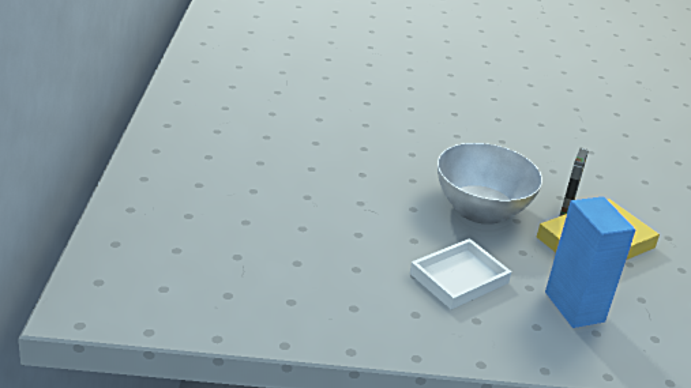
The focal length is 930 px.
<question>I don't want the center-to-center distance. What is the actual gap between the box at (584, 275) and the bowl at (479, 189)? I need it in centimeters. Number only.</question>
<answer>7.9</answer>
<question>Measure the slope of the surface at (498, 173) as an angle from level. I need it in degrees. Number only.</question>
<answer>58</answer>
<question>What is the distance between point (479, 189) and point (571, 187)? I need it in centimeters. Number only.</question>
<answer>9.3</answer>
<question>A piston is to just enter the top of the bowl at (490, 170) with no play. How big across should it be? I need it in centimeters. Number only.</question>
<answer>10.0</answer>
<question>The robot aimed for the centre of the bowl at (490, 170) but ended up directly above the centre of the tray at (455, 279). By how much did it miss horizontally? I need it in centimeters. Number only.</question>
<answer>11.7</answer>
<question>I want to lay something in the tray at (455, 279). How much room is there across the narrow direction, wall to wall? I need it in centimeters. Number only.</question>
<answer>4.8</answer>
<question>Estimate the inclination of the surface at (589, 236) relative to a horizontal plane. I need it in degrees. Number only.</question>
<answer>90</answer>
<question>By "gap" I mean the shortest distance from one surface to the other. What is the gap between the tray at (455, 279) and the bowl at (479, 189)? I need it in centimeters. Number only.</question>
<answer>3.0</answer>
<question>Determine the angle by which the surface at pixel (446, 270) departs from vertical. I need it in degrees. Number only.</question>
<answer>90</answer>
